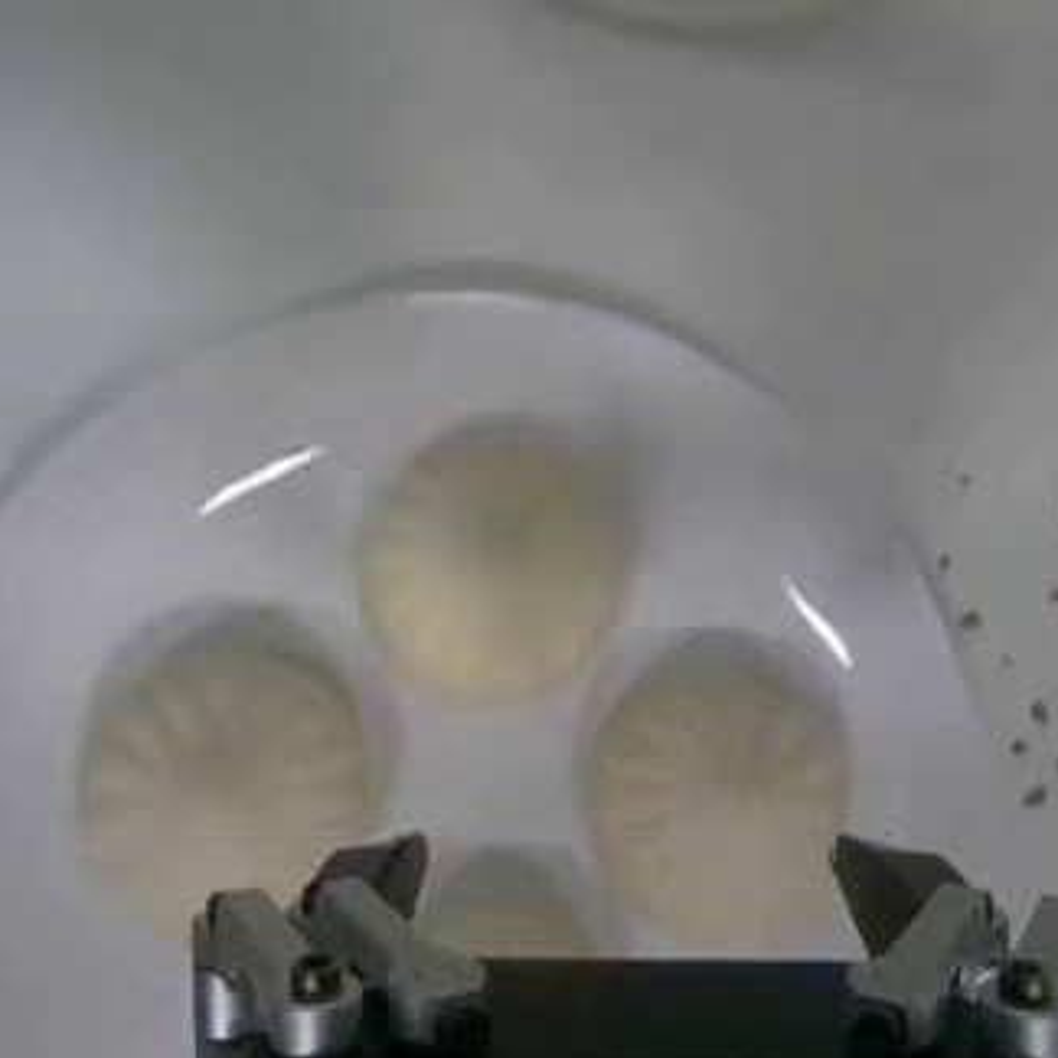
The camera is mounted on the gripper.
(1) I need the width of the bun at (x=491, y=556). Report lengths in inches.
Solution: About 3.4 in.
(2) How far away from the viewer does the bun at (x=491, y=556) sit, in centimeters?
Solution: About 33.6 cm.
